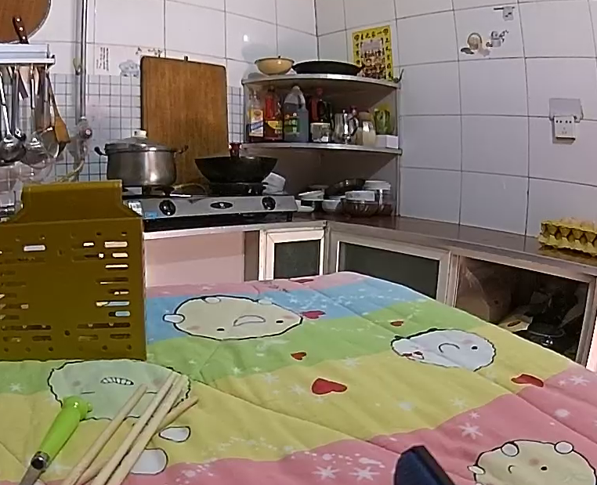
Prompt: What's the length of the vector from the surface at (415, 206) to the surface at (311, 1), in feet? Answer in a sentence.
Response: The segment joining the surface at (415, 206) and the surface at (311, 1) has a length of 4.3 ft.

Prompt: i need the depth for the surface at (334, 191)
[feet] Answer in a sentence.
Response: The camera depth at the surface at (334, 191) is 8.0 ft.

Prompt: Which one is farther, camera-wise: the surface at (436, 100) or the surface at (106, 83)? Answer in a sentence.
Response: Of the surface at (436, 100) and the surface at (106, 83), the one with the larger depth is the surface at (436, 100).

Prompt: Give me the difference in range between the surface at (311, 1) and the surface at (573, 124), the first being farther. [feet] Answer in a sentence.
Response: With the surface at (573, 124) set to zero depth, the surface at (311, 1) sits at 2.9 ft.

Prompt: Work out how far the surface at (415, 206) is from the camera's viewpoint. [feet] Answer in a sentence.
Response: Along the camera's viewing axis, the surface at (415, 206) is 7.4 ft out.

Prompt: Find the distance between the surface at (284, 150) and the surface at (106, 83). [feet] Answer in a sentence.
Response: The surface at (106, 83) lies at a distance from the surface at (284, 150) of about 3.1 ft.

Prompt: What's the depth of the surface at (284, 150) in this frame, in feet? Answer in a sentence.
Response: In this image, the depth of the surface at (284, 150) is roughly 7.9 ft.

